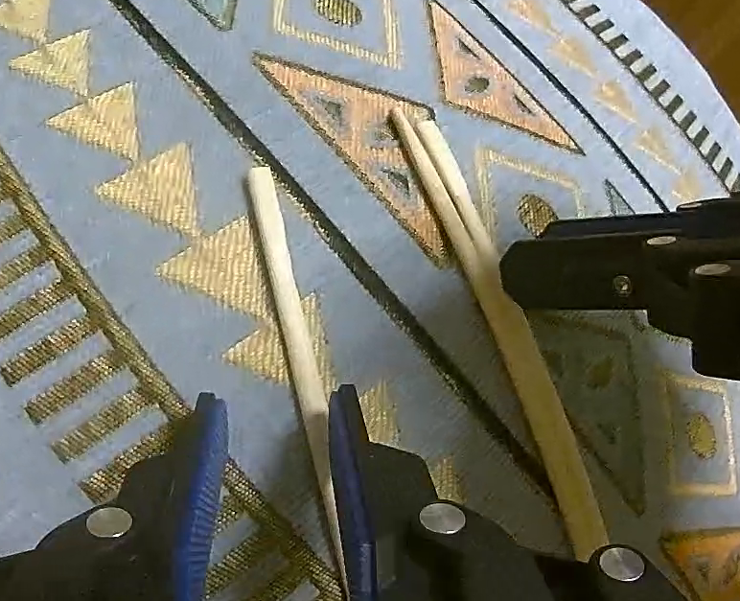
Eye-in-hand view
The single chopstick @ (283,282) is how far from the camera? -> 0.146 m.
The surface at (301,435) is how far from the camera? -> 0.138 m.
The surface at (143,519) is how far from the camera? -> 0.076 m.
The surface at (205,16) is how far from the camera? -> 0.172 m.
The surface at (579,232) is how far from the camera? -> 0.161 m.
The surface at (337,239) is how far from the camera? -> 0.161 m.
